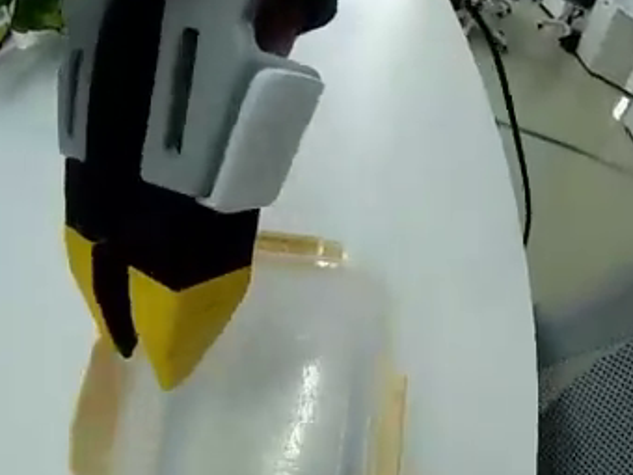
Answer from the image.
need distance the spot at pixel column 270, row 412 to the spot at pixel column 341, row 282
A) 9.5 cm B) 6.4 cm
A
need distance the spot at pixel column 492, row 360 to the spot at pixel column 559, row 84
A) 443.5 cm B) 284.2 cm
B
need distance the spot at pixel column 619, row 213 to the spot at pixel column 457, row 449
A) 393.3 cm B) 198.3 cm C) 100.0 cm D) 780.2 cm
B
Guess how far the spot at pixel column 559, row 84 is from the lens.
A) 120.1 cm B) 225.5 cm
B
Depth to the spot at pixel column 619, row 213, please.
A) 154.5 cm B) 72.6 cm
A
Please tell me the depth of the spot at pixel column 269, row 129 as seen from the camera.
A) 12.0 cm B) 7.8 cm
B
